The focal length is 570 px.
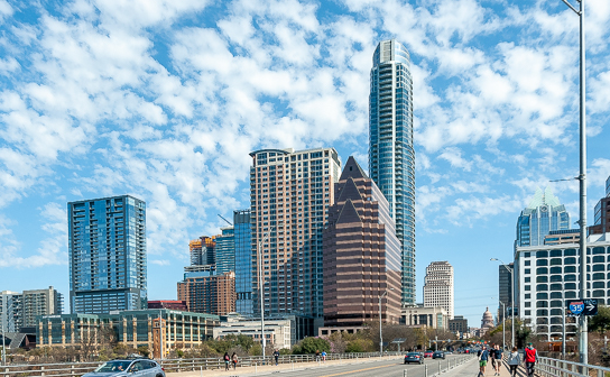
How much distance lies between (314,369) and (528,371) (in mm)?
20333

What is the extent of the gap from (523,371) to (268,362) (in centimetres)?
2706

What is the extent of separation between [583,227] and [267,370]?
30.5 metres

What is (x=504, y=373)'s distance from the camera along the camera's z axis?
121 ft

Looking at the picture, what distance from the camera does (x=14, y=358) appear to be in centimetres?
6916

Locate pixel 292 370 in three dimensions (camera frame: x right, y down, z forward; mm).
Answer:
(-1019, 14220, 45040)

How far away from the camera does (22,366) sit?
87.4 ft

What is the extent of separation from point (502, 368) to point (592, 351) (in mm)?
29453

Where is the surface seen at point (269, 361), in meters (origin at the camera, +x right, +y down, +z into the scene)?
(-3.53, 17.22, 57.30)

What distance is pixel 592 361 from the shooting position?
214 ft

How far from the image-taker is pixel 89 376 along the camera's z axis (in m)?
20.8

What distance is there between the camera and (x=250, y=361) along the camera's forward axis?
181ft

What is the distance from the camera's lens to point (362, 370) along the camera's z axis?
43967mm

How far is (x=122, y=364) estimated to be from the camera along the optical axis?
22668 millimetres

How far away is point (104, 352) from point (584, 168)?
7378 centimetres

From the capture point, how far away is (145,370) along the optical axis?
23364 millimetres

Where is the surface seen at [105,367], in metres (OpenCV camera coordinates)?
(-7.77, 6.97, 22.40)
